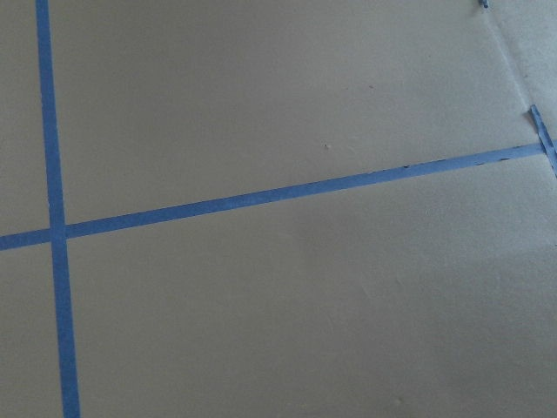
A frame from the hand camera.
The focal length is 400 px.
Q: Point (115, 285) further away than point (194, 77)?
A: No.
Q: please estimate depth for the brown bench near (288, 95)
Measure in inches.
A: 13 inches.
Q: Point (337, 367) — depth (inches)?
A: 11 inches.
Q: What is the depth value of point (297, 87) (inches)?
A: 13 inches.
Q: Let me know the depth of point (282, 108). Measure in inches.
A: 13 inches.
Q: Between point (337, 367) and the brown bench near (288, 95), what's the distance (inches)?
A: 9 inches.
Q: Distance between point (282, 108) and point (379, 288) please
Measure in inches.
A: 6 inches.
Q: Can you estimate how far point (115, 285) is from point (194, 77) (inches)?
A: 7 inches.
